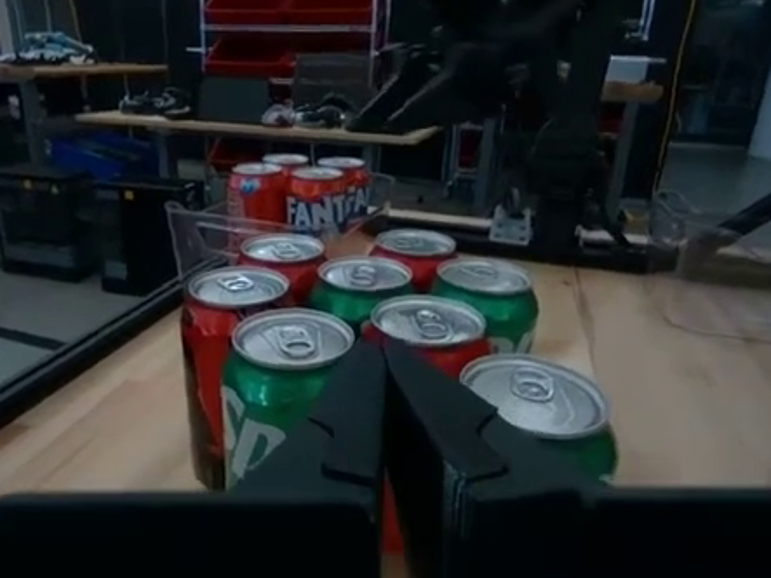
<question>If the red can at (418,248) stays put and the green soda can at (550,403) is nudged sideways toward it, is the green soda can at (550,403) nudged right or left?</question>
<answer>Left.</answer>
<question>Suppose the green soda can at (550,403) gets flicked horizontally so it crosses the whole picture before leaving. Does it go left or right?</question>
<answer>Left.</answer>
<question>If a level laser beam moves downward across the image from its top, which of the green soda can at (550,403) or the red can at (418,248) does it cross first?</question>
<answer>The red can.</answer>
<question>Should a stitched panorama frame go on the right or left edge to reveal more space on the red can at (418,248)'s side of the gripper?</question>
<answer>Right.</answer>
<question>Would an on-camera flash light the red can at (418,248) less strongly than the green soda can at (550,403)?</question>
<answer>Yes.</answer>
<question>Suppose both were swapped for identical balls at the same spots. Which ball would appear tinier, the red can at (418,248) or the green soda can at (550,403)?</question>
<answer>The red can.</answer>
